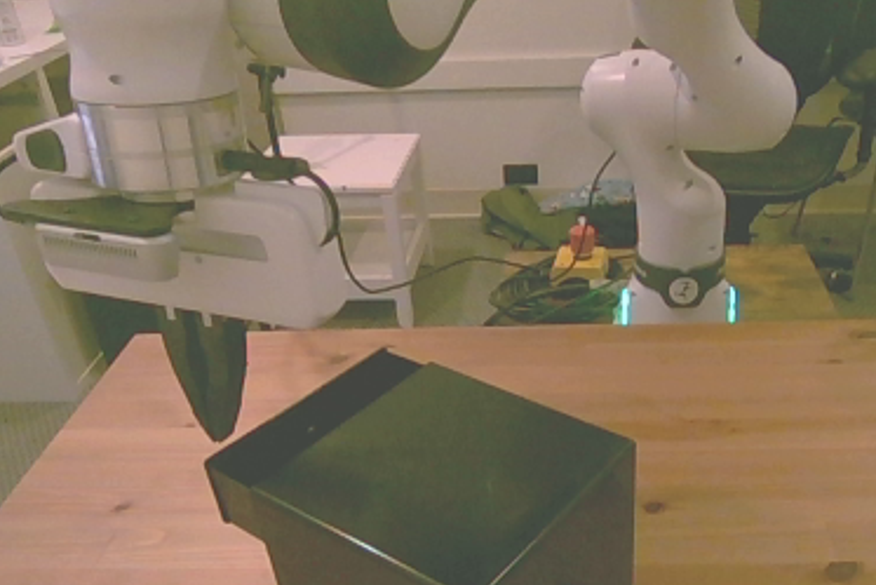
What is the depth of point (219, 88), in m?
0.491
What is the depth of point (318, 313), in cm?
51.8
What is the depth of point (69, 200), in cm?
54.1
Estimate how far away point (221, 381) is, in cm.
57.7
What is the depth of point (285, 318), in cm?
52.5
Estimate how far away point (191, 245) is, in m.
0.526
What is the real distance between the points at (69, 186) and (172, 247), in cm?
6.6
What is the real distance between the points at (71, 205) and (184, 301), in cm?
8.9
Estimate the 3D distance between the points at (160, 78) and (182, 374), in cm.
19.1
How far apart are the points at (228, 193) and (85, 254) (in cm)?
12.2
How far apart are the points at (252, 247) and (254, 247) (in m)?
0.002
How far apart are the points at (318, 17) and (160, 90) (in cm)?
9.0
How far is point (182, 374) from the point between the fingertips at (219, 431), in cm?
4.8
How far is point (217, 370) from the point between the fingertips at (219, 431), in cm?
5.7
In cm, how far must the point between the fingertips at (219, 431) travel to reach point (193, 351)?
6.3
